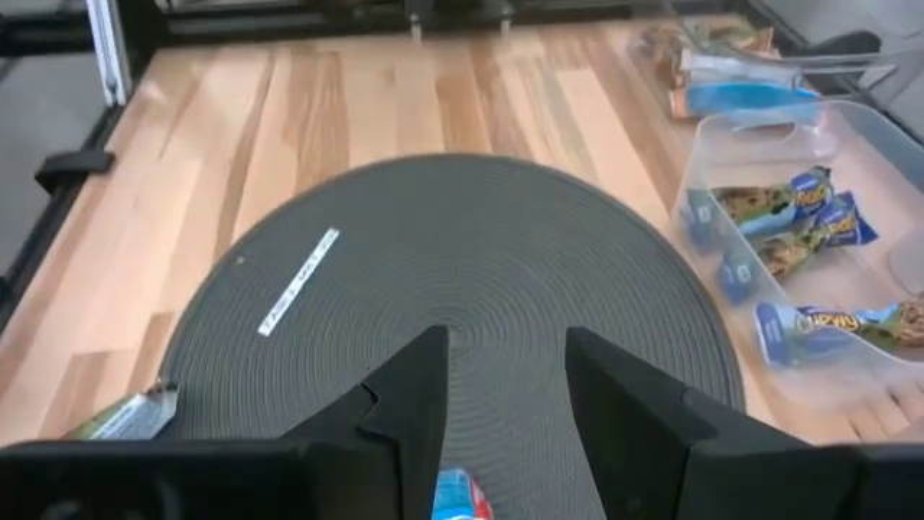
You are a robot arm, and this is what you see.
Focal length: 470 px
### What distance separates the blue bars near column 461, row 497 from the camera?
Estimated at 23.6 cm.

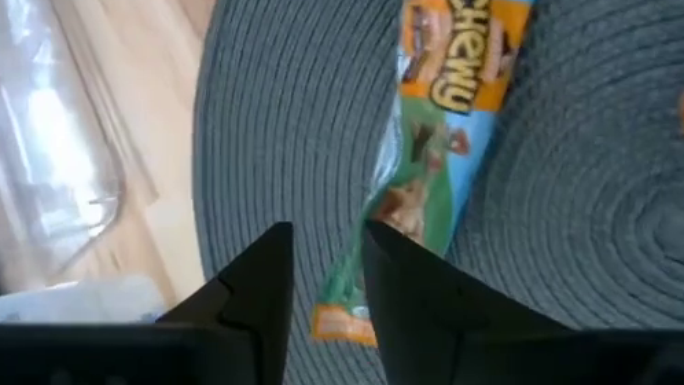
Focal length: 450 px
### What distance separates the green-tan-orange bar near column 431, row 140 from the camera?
Estimated at 12.8 cm.

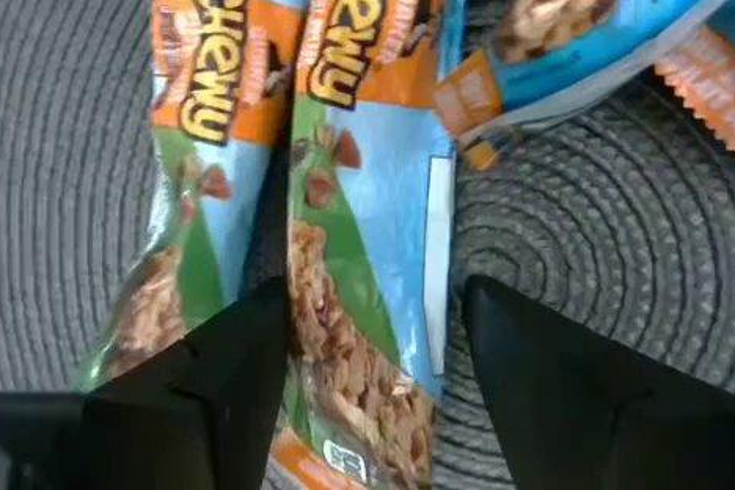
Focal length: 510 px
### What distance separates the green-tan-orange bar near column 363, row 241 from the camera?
Estimated at 9.5 cm.

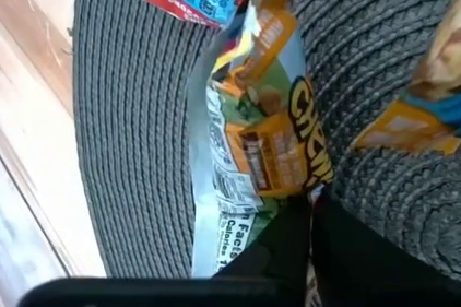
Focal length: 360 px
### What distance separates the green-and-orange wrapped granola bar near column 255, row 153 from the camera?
Estimated at 8.7 cm.

